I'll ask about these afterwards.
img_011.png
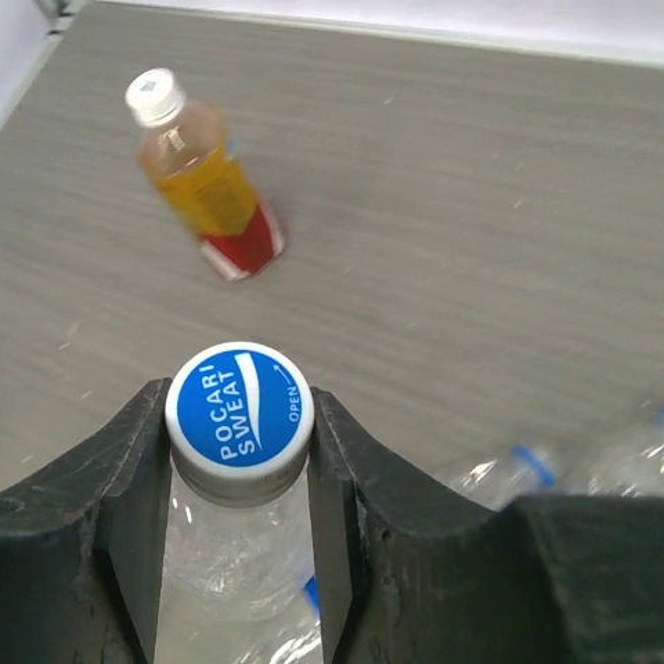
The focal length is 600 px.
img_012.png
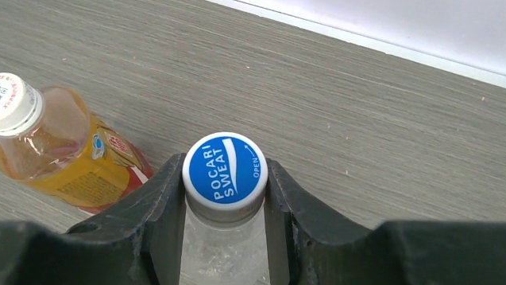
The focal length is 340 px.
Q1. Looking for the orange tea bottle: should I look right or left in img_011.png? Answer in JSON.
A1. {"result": "left"}

